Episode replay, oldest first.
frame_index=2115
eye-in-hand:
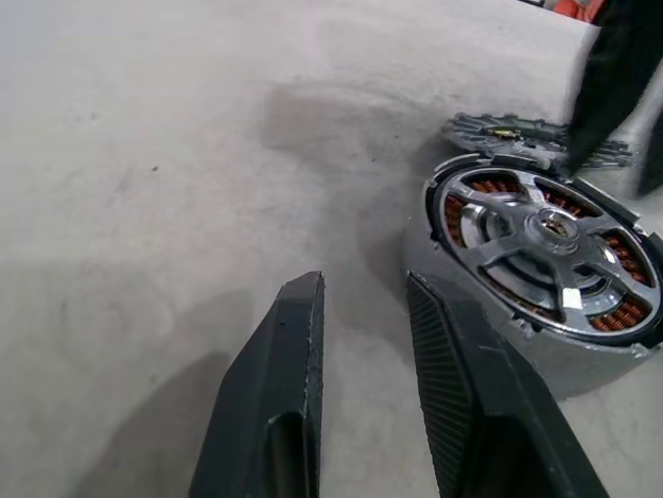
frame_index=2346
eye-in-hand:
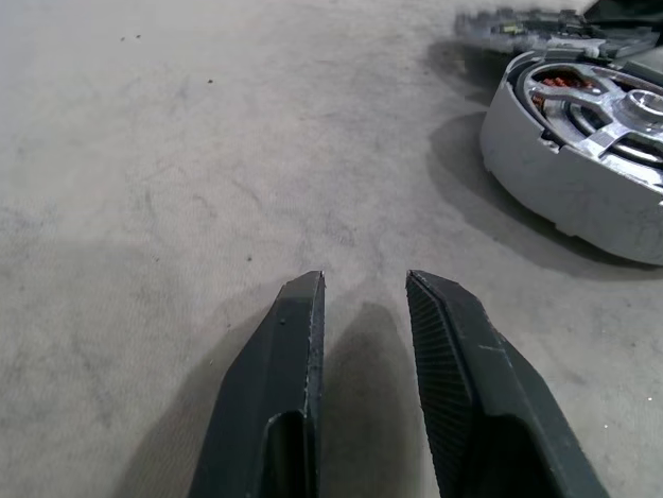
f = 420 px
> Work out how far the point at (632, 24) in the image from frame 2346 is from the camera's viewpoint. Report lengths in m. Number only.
0.183
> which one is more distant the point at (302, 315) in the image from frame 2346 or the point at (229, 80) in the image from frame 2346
point at (229, 80) in the image from frame 2346
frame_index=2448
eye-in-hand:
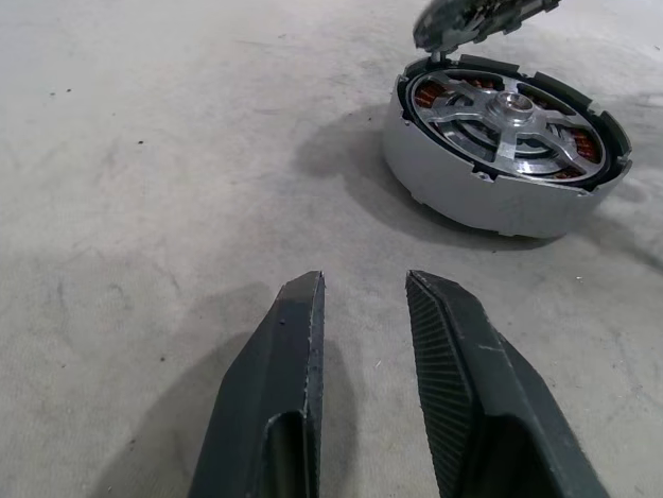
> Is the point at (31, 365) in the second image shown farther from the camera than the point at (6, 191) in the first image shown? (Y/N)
N
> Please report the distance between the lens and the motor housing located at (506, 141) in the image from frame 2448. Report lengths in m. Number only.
0.148
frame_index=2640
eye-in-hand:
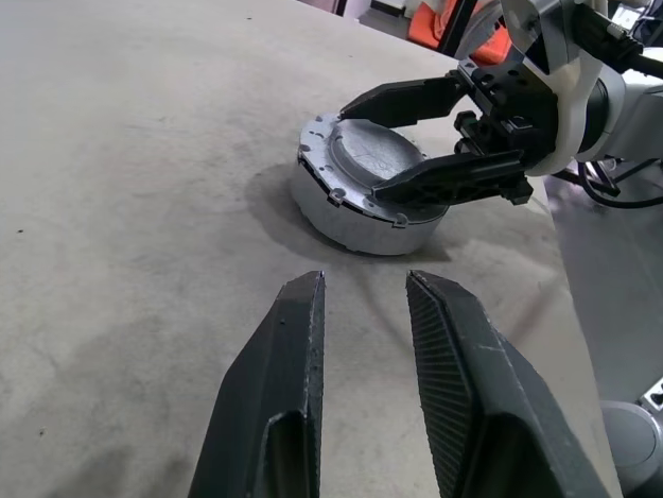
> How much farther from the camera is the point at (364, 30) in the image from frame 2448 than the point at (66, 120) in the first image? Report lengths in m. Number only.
0.075
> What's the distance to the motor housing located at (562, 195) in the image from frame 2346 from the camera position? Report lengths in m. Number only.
0.116
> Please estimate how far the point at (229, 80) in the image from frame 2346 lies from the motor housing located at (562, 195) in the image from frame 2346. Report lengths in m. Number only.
0.123
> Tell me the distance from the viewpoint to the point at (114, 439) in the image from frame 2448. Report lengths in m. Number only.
0.086
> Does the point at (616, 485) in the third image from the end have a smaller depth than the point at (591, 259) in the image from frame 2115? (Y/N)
Y
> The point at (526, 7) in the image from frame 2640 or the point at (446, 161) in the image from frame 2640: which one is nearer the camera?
point at (526, 7) in the image from frame 2640
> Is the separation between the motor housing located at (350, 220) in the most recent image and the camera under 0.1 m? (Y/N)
N
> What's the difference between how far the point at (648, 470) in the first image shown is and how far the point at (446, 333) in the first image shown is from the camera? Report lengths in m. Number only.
0.036
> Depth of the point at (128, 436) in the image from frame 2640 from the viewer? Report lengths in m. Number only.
0.136
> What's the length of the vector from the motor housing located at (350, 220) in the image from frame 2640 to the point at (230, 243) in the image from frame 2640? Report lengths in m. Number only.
0.061
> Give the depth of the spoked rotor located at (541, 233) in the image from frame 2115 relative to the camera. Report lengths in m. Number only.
0.130
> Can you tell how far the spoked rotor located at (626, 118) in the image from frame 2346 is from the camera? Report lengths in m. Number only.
0.124
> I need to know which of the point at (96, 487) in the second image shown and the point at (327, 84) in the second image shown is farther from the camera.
point at (327, 84) in the second image shown
